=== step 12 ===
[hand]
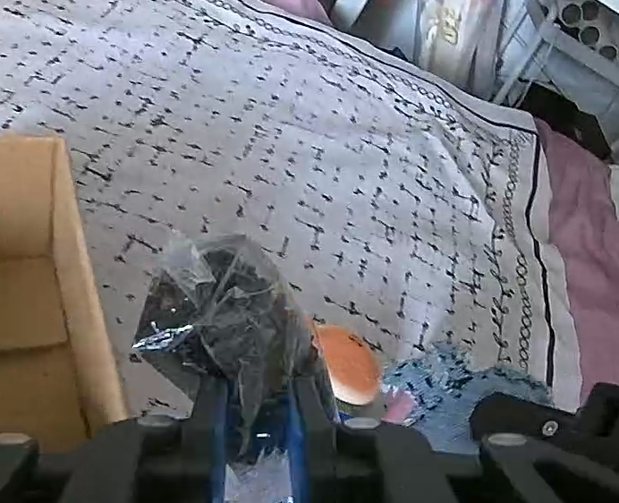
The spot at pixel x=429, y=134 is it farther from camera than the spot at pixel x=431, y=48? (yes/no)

no

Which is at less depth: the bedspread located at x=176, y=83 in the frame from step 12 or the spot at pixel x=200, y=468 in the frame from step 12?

the spot at pixel x=200, y=468 in the frame from step 12

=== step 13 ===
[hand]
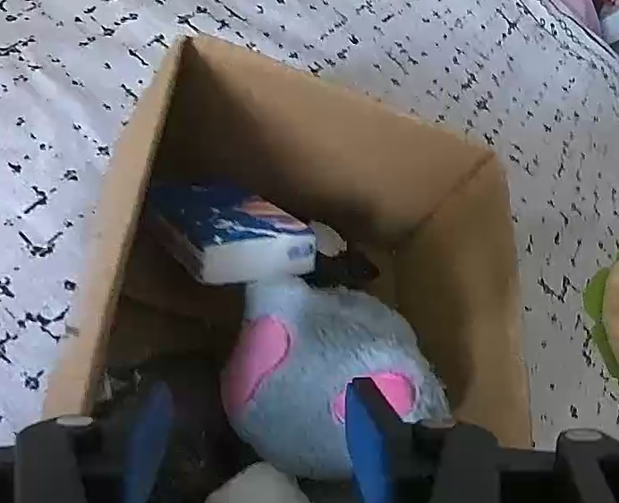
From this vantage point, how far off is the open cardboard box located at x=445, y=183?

306 millimeters

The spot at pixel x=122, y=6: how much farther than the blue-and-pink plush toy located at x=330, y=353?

139 millimeters

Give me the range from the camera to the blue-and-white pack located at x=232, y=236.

252 millimeters

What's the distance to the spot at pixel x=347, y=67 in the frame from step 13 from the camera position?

437 millimeters

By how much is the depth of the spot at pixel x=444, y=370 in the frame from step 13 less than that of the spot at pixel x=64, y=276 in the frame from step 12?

70 millimeters

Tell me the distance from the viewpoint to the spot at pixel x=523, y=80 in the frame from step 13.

556 millimeters

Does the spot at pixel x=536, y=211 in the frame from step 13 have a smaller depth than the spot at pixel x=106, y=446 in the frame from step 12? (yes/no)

no

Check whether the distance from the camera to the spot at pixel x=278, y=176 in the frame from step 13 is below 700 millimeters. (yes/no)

yes

